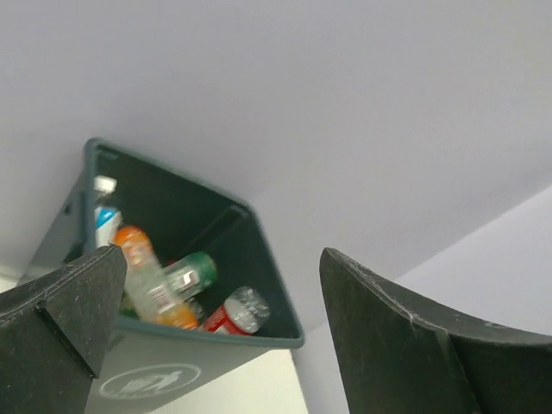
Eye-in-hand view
- If the robot turned its wrist camera as little as possible so that the bottle @ (x=159, y=308) ended up dead centre, would it turn right or left?
- left
- If I add a logo on one half, which half keeps it off the bottle @ (x=159, y=308), right or left?
- right
